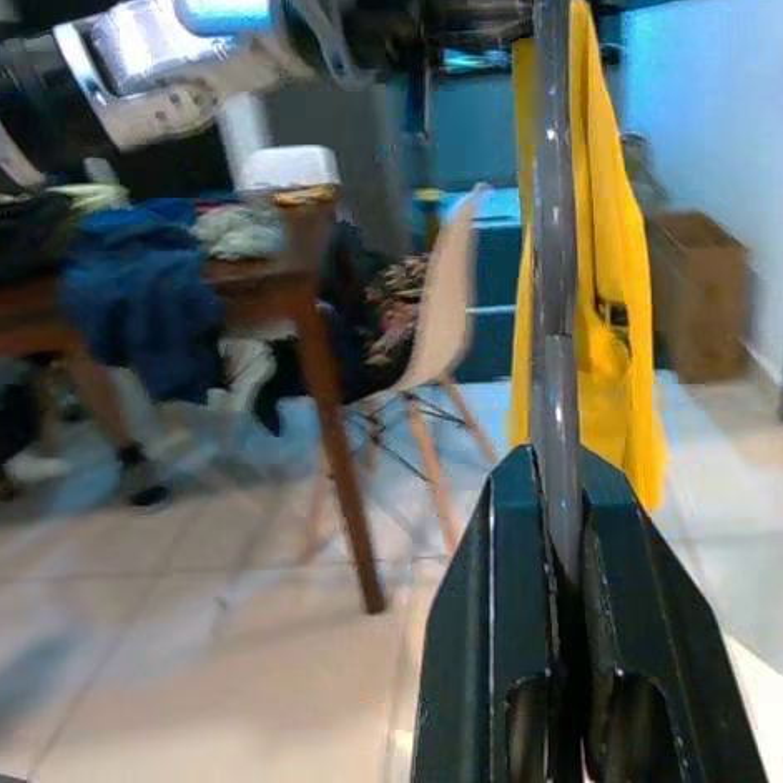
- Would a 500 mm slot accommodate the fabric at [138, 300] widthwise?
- Yes
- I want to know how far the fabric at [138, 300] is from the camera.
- 886 mm
